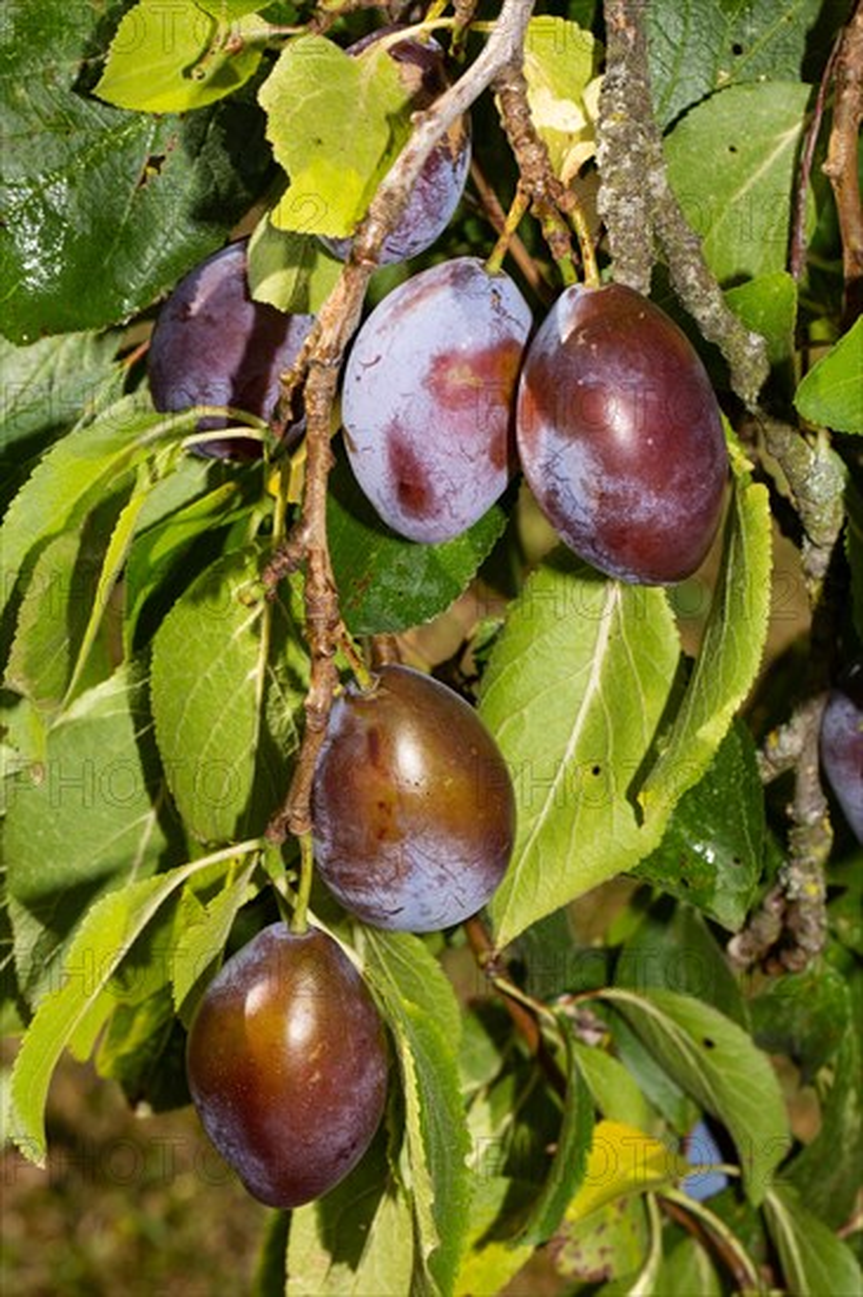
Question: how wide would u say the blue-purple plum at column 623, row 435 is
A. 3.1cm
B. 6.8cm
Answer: A

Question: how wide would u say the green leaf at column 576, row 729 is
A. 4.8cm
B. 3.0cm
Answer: B

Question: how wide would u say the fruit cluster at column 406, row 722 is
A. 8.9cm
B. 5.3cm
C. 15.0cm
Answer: A

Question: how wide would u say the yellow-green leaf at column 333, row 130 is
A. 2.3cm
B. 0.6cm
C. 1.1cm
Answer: A

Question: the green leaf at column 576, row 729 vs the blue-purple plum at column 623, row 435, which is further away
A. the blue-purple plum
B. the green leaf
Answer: B

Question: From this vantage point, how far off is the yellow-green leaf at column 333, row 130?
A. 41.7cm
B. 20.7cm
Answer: A

